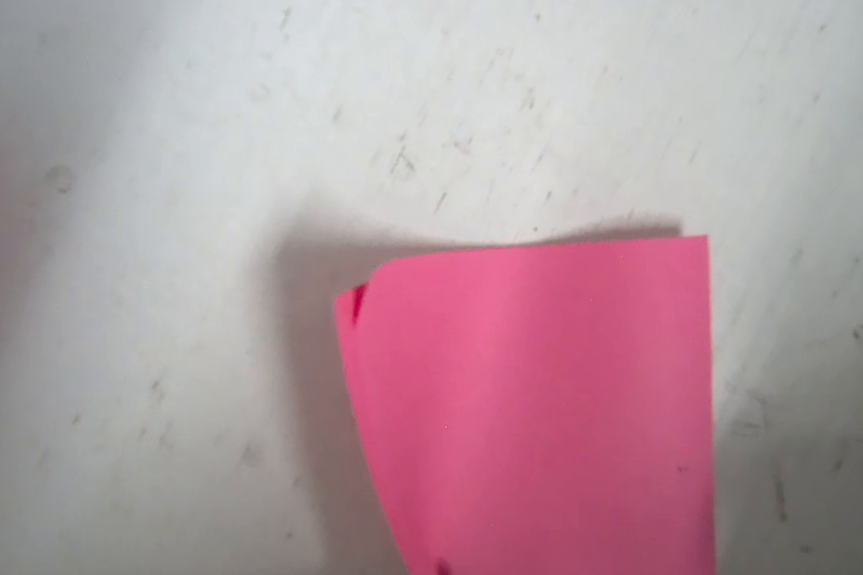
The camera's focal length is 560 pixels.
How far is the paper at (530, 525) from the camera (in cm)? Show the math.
Actual span ≈ 5.4 cm
Edges: (391, 529), (714, 521)
Span in pixels = √((714 - 391)² + (529 - 521)²) = 323 px
Depth = focal length · actual span / span in pixels = 560 · 5.4 / 323 = 9.4 cm
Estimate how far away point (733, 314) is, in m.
0.10
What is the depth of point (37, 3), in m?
0.08
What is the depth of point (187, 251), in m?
0.08
